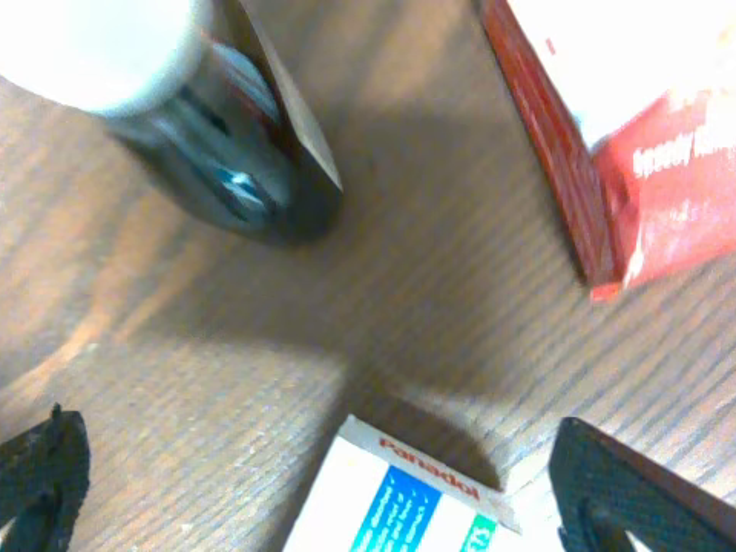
Input: How far ahead, along the approach direction, is the dark bottle at pixel (235, 154) from the gripper fingers? [centimetres]
Output: About 1.6 cm.
Input: How far ahead, along the approach direction, is the white-and-blue Panadol box at pixel (423, 503) from the gripper fingers? [centimetres]
Output: About 1.4 cm.
Input: How far ahead, along the approach direction, is the red box at pixel (630, 138) from the gripper fingers? [centimetres]
Output: About 4.0 cm.
Input: What distance lies between the white cap at pixel (85, 43) and the tips of the gripper? [centimetres]
Output: About 7.7 cm.
